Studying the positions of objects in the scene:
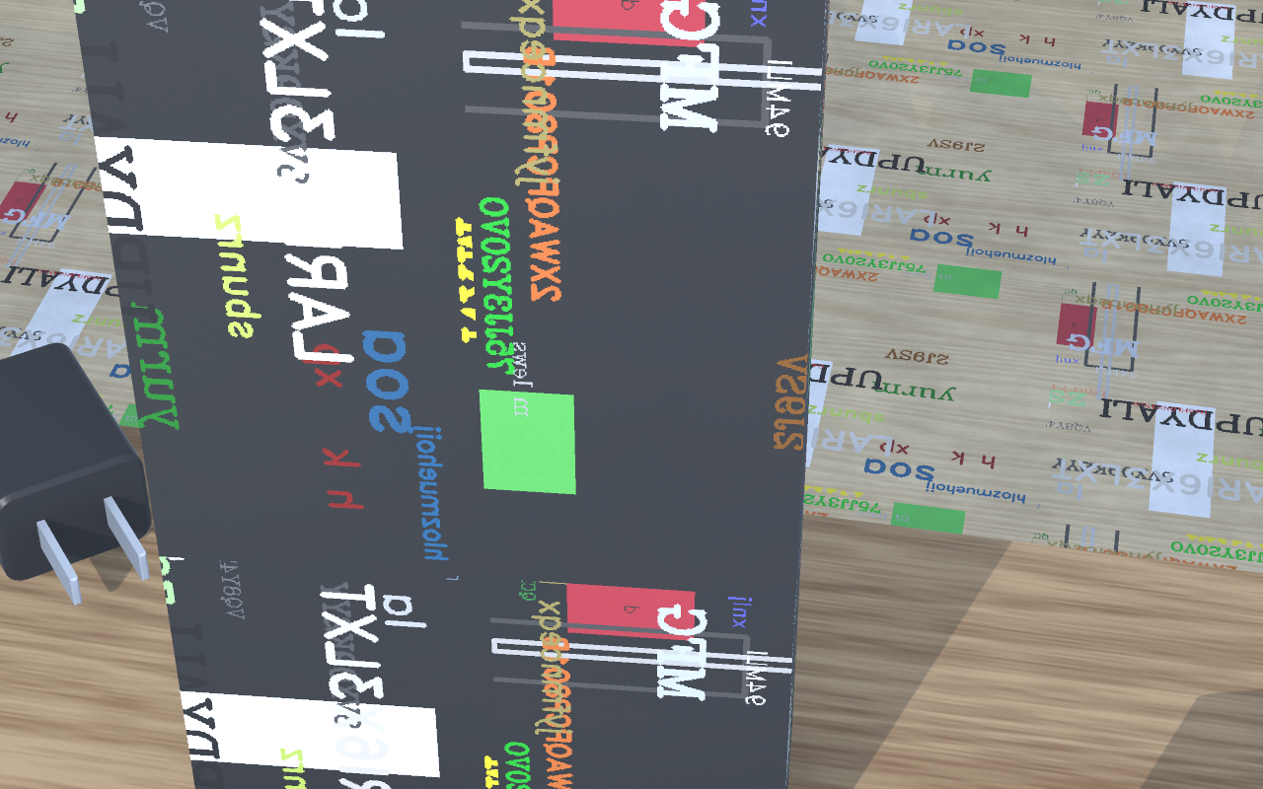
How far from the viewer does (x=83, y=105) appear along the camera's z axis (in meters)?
2.042

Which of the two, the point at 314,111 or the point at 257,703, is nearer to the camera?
the point at 314,111

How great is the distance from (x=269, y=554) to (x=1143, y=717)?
161mm

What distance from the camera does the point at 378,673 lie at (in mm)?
414

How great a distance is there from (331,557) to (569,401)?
0.048 m

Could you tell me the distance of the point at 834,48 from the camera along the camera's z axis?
2.099m

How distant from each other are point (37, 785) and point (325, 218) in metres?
0.146

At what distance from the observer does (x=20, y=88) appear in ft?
6.757

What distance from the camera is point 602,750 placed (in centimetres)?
42.0

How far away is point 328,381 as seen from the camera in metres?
0.377

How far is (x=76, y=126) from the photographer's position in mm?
2020

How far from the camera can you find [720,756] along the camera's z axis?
41.8cm

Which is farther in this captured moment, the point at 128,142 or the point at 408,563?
the point at 408,563

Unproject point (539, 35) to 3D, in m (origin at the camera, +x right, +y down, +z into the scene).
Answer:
(-0.011, -0.044, 0.338)

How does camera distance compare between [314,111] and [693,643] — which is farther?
[693,643]

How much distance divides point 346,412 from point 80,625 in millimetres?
128

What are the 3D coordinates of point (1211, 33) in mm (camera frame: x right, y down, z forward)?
(448, -280, 2115)
